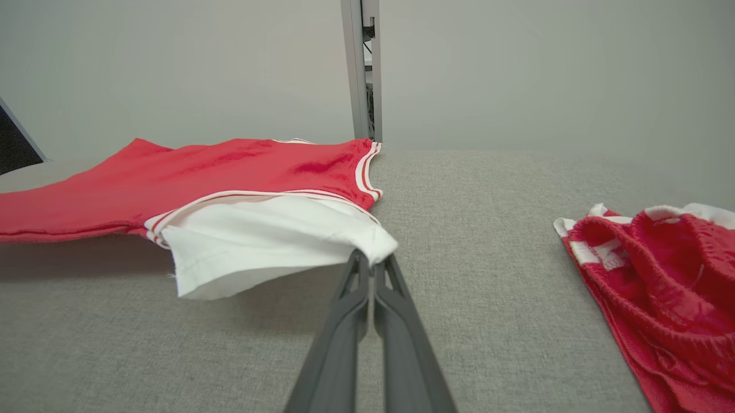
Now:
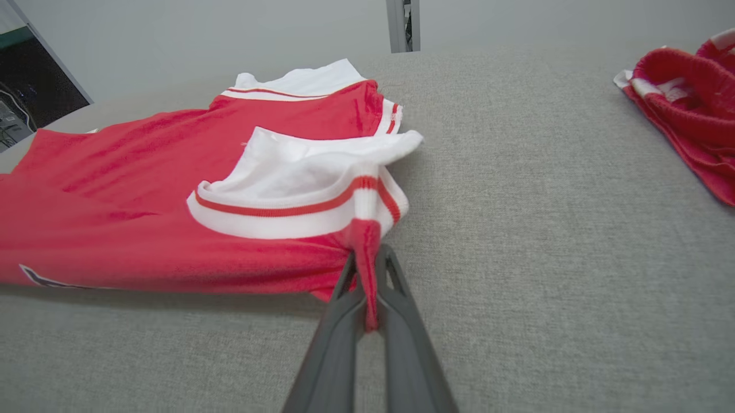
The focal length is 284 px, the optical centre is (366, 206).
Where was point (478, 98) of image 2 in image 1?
[419, 239]
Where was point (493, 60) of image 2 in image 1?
[440, 182]
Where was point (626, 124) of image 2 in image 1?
[564, 293]
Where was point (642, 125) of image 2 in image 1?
[579, 295]
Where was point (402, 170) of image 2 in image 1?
hidden
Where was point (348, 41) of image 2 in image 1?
[312, 120]
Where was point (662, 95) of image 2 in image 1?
[600, 263]
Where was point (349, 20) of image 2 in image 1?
[314, 101]
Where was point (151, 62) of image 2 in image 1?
[106, 121]
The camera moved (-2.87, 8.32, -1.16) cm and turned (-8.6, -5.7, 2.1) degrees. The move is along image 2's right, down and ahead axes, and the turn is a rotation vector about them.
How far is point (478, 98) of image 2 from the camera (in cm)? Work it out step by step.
Match in image 1: (419, 239)
Lens distortion: small
With the camera's turn undone = (419, 239) rotated by (8.6, 5.7, -2.1) degrees = (449, 194)
Shift in y = 194 − 98 = 96 px
Pixels from centre = 194 − 206 = -12 px
Depth = (focal length × move down − pixels from centre × move ahead) / shift = (284 × 8.32 − (-12) × (-1.16)) / 96 = (2362.88 − 13.92) / 96 = 2348.96 / 96 = 24.5 cm
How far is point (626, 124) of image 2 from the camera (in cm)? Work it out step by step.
Match in image 1: (564, 293)
Lens distortion: too large to triangulate
Depth by eye ≈ 19.2 cm
